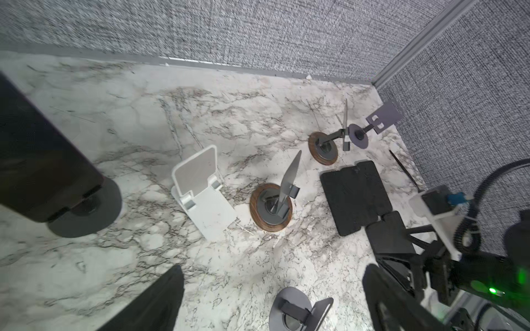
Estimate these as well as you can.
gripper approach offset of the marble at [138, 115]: 29.2 cm
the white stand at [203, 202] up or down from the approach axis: Down
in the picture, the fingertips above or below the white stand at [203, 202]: Below
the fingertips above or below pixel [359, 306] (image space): Above
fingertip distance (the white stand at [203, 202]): 26.2 cm
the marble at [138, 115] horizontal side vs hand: Left
